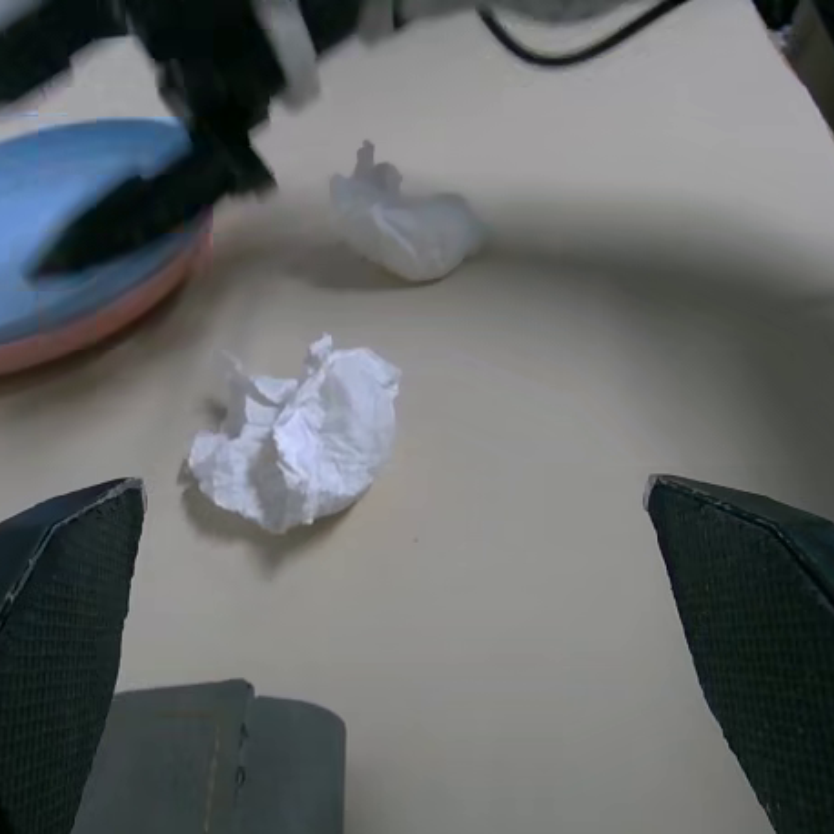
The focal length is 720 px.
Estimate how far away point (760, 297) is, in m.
0.26
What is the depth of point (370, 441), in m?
0.22
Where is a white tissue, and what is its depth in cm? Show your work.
Pixel: (299, 447)
Endpoints: (257, 521), (338, 350)
Apparent span = √((338 - 257)² + (521 - 350)²) = 189 px
Real span ≈ 5.9 cm
Distance from the camera = focal length · real span / apparent span = 720 · 5.9 / 189 = 22.5 cm
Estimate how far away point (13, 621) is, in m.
0.06
